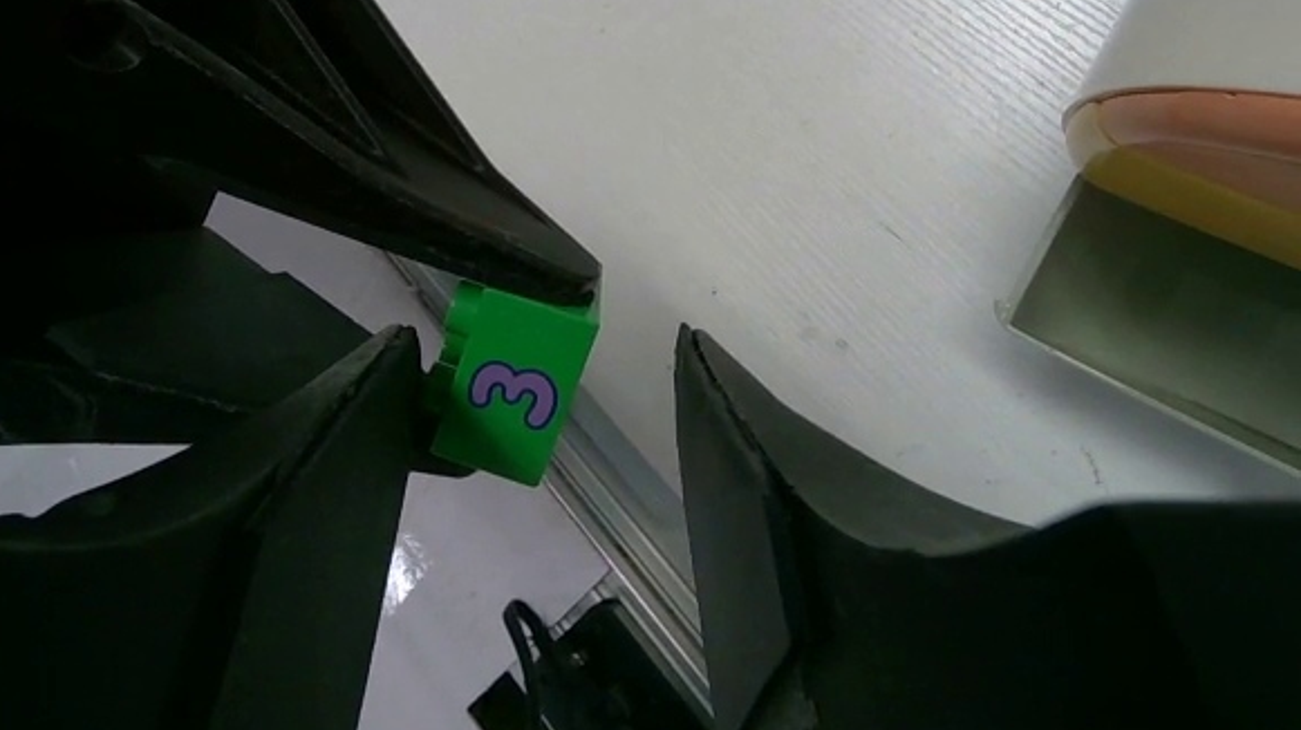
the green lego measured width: 23 mm
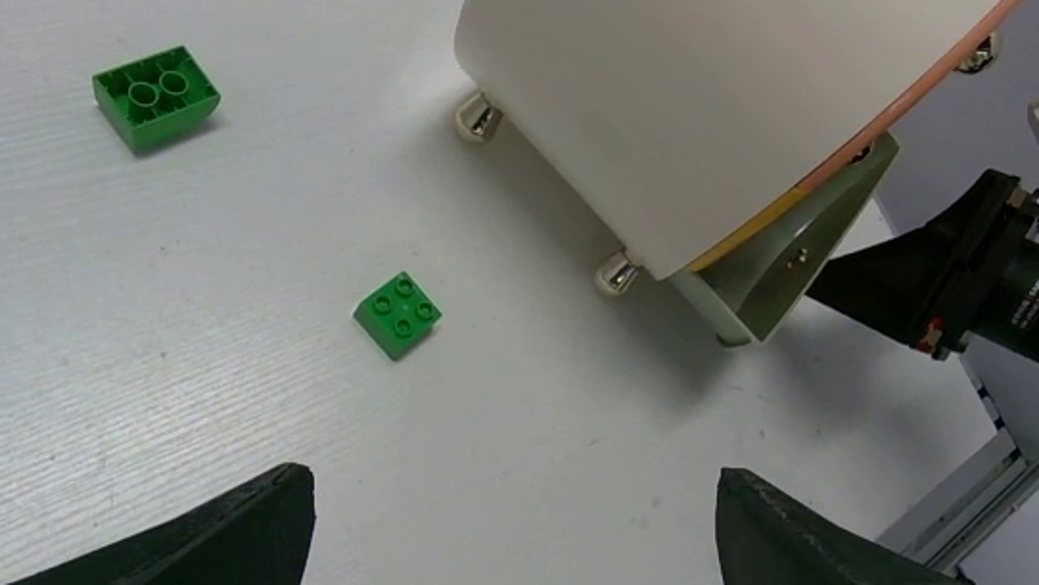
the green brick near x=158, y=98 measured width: 51 mm
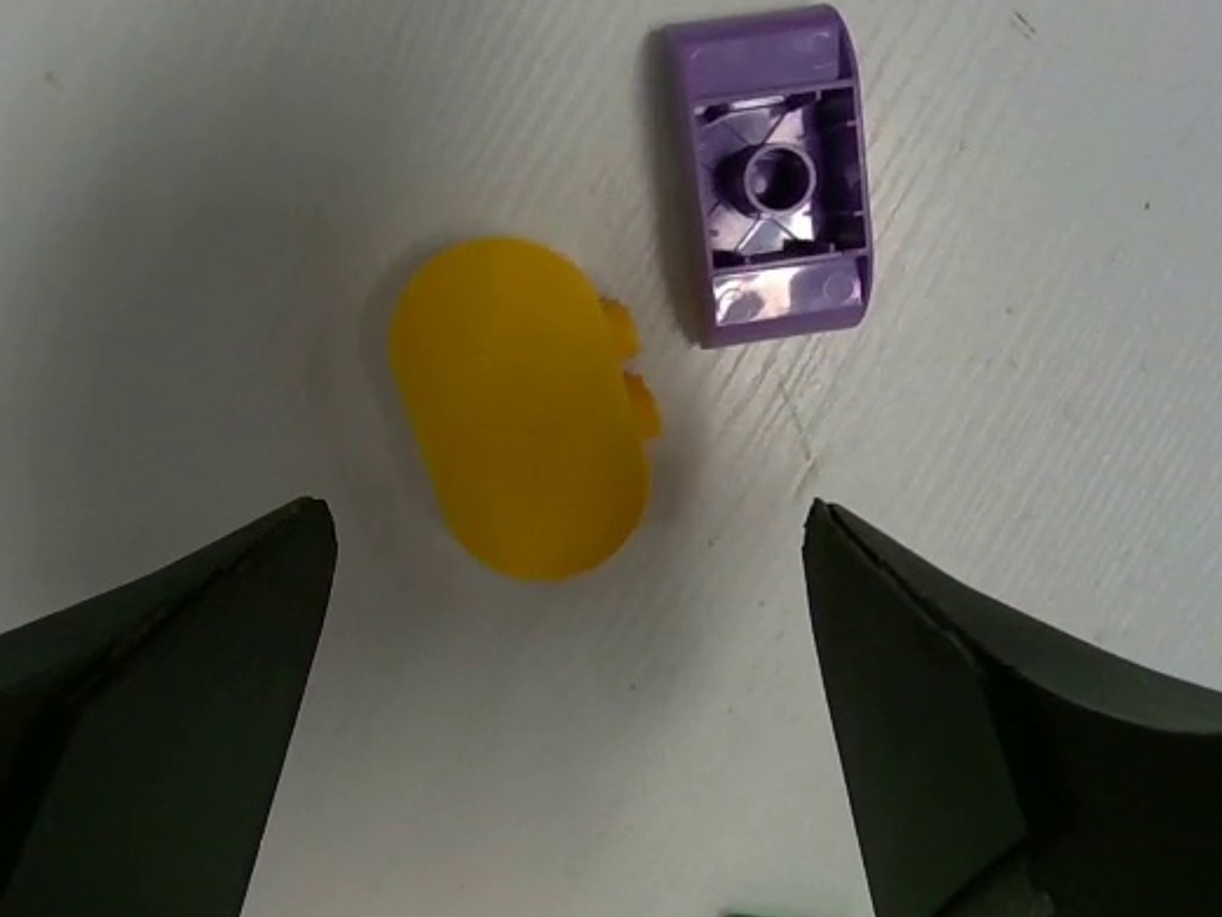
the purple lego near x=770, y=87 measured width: 31 mm
